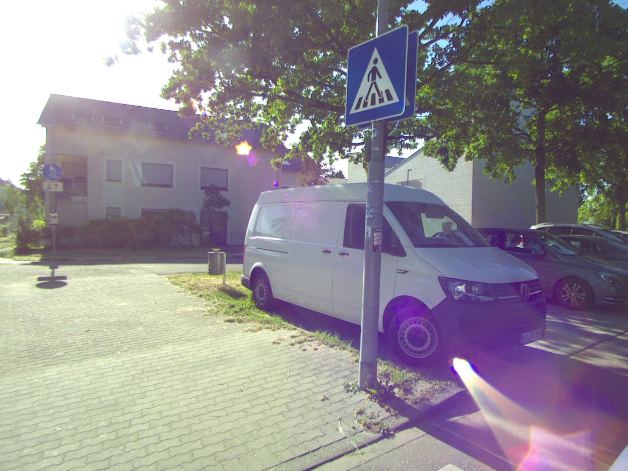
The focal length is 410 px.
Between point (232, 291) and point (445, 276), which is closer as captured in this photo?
point (445, 276)

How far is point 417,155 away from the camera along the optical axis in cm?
4294

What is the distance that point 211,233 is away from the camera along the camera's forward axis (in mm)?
28625

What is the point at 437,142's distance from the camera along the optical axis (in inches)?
733

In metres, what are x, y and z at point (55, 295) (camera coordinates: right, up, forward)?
(-4.81, -1.08, 7.77)

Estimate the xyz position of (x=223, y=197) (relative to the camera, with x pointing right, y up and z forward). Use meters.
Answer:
(-5.73, 2.33, 26.11)

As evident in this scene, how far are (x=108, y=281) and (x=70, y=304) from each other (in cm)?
243

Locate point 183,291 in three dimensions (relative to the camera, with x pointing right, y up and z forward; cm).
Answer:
(-259, -107, 822)

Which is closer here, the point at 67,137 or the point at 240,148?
the point at 67,137

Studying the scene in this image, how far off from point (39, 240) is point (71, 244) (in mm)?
1513

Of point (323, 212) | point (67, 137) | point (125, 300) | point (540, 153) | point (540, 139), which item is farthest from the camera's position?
point (67, 137)

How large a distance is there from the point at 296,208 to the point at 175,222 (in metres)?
19.2

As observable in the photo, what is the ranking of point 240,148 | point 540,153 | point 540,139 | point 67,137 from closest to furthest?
point 540,139
point 540,153
point 67,137
point 240,148

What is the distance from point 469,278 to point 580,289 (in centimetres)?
520

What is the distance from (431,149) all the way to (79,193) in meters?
22.7

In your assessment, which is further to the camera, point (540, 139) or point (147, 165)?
point (147, 165)

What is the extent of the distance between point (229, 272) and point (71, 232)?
53.0 ft

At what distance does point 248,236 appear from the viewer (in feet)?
25.7

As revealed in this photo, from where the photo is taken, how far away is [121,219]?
77.2 feet

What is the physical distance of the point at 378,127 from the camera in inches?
148

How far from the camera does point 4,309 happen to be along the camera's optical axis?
6600mm

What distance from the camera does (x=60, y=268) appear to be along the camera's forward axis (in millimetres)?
11463

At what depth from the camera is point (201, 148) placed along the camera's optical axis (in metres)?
28.0
